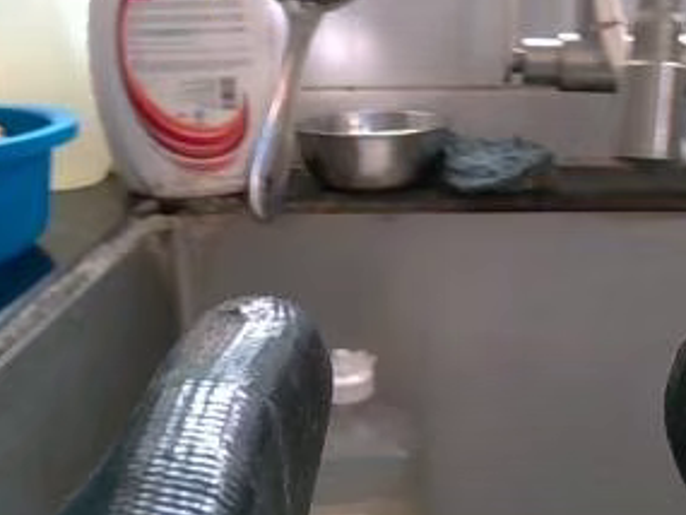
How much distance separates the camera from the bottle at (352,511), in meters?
about 0.470 meters

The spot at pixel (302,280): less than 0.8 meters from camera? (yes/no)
yes

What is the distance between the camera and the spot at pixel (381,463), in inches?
about 18.4 inches

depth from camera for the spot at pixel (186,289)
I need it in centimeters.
about 51.3 centimeters

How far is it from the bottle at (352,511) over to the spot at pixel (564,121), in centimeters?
about 23.4 centimeters

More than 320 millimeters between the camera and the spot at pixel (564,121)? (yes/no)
yes

